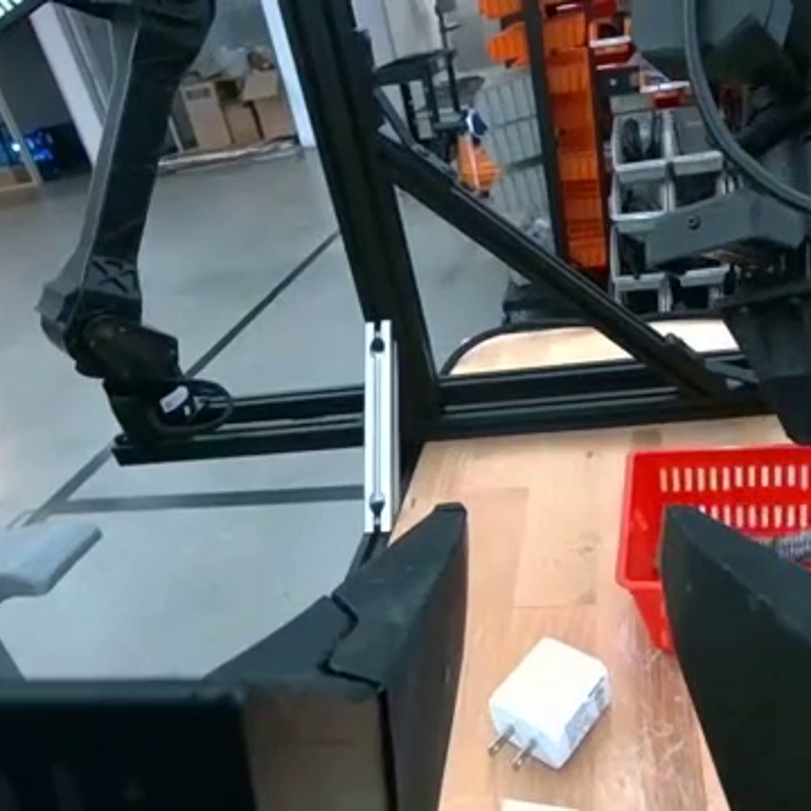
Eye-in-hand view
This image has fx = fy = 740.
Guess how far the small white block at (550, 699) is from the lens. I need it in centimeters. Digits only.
32.7
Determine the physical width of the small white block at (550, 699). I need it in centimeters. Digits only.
4.2
